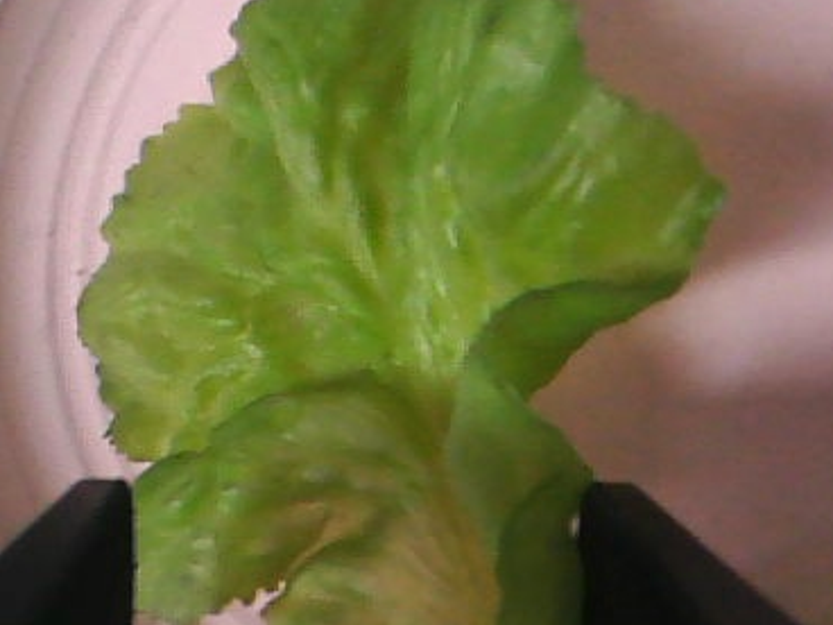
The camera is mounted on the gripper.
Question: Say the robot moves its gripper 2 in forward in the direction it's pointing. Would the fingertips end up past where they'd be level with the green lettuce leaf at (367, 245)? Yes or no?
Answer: Yes.

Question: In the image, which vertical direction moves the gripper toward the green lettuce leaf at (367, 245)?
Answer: Up.

